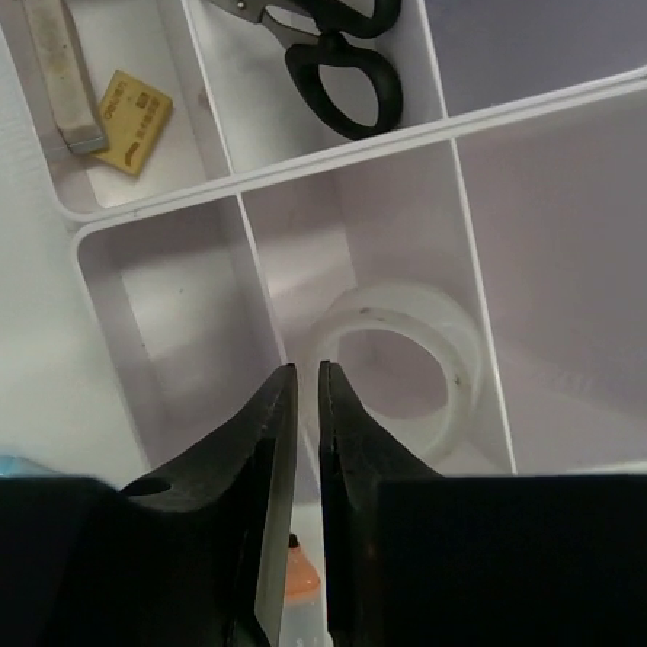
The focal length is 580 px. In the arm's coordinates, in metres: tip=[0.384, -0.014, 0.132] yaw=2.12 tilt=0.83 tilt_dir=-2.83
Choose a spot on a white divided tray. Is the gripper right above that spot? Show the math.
White divided tray: at (524, 28)
Going straight down, the gripper lands at: (262, 331)
Offset right in the image ≈ 0.065 m
Offset up in the image ≈ 0.094 m
Image right, in the arm's axes = (cos(yaw), sin(yaw)) = (cos(2.12), sin(2.12)) = (-0.522, 0.853)
Image up, in the arm's axes = (-sin(yaw), cos(yaw)) = (-0.853, -0.522)
Move = offset right × image right + offset up × image up = 0.065 × (-0.522, 0.853) + 0.094 × (-0.853, -0.522) = (-0.114, 0.006) m
New position = tip + move = (0.384, -0.014) + (-0.114, 0.006) = (0.270, -0.008) m
Length of the move = √((-0.114)² + 0.006²) = 0.114 m
Lined up (within 0.02 m)? 0.114 ≥ 0.02, so no
